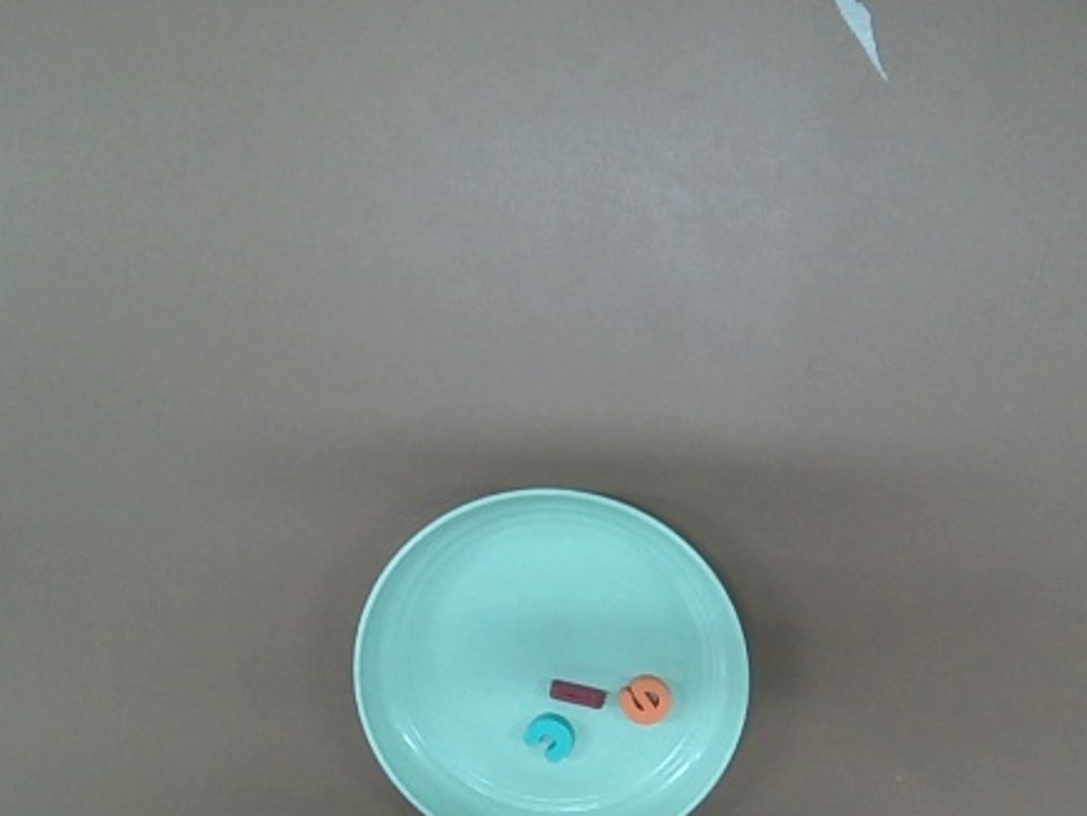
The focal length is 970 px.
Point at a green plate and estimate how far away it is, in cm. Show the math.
Pixel: (531, 588)
Edge pixels: (354, 675), (747, 675)
Size in pixels = 747 - 354 = 393 px
Actual size ≈ 19.7 cm
Distance from the camera = focal length × actual size / size in pixels = 970 × 19.7 / 393 = 48.6 cm
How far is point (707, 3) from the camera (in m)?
0.44
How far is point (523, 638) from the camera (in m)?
0.50
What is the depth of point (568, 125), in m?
0.46
